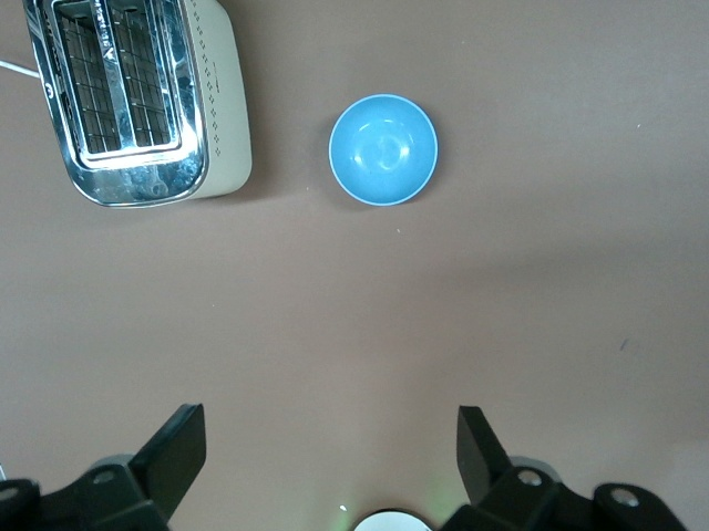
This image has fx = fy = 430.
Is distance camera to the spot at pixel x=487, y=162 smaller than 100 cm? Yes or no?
Yes
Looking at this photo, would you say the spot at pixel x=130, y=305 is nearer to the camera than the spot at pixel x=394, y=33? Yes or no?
No
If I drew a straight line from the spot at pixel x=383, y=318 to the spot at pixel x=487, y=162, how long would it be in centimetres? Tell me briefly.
It's about 26.4 cm.
